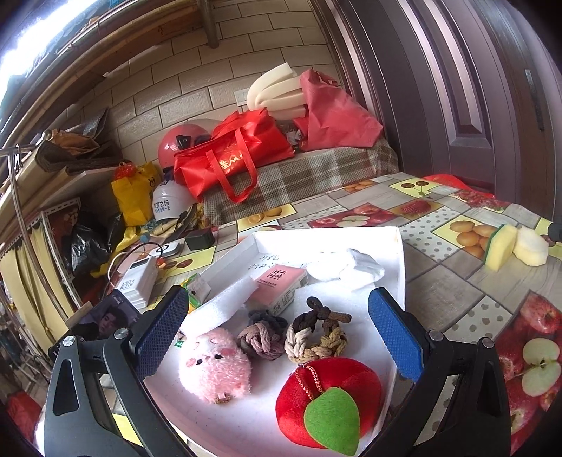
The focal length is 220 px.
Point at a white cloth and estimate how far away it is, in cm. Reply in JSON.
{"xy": [348, 264], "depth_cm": 20.6}
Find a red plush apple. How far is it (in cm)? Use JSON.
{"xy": [327, 401], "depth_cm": 8.5}
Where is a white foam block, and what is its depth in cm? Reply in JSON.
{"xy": [221, 302], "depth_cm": 16.6}
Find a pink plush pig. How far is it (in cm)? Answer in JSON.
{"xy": [214, 366], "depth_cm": 13.7}
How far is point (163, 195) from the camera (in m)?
0.778
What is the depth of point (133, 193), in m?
0.723
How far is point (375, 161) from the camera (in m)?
0.680
